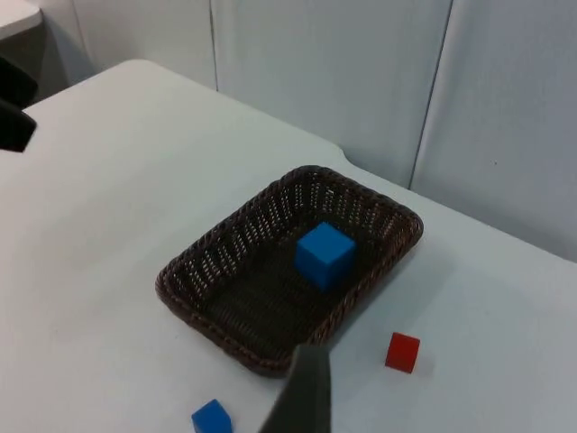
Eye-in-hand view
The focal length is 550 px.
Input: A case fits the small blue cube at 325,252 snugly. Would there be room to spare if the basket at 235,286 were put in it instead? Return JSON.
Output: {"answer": "no"}
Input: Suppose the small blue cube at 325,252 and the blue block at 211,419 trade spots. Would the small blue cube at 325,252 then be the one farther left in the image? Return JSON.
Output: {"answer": "yes"}
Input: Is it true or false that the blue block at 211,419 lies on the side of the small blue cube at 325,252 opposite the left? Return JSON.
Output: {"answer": "false"}
